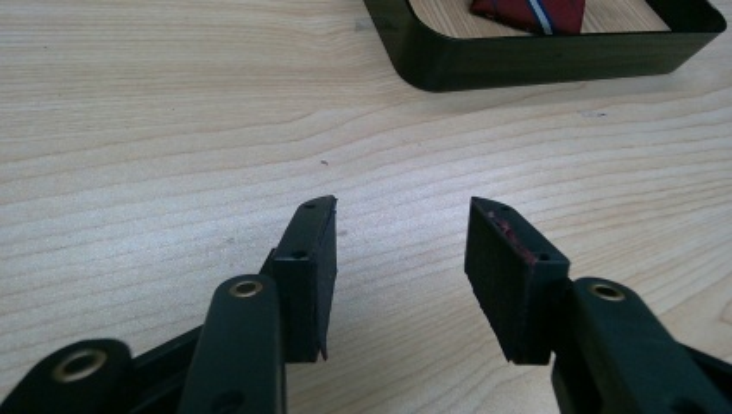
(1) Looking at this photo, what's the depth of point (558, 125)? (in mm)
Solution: approx. 188 mm
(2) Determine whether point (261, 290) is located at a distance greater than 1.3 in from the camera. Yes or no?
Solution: yes
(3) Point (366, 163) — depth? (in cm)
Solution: approx. 15.3 cm
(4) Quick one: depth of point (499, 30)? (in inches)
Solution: approx. 7.8 in
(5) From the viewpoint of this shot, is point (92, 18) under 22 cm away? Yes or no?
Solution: yes
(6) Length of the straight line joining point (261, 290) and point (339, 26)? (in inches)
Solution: approx. 6.3 in
